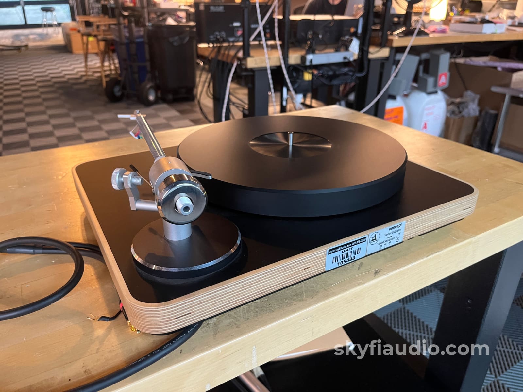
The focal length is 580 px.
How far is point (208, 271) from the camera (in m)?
0.590
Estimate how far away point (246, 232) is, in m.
0.639
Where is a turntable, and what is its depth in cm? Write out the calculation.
Position in the image: (255, 211)
Endpoints: (98, 236), (471, 187)
Size in pixels = √((471 - 98)² + (236 - 187)²) = 376 px
Physical size ≈ 42.0 cm
Distance = focal length · physical size / size in pixels = 580 · 42.0 / 376 = 64.8 cm
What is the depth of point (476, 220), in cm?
72.5
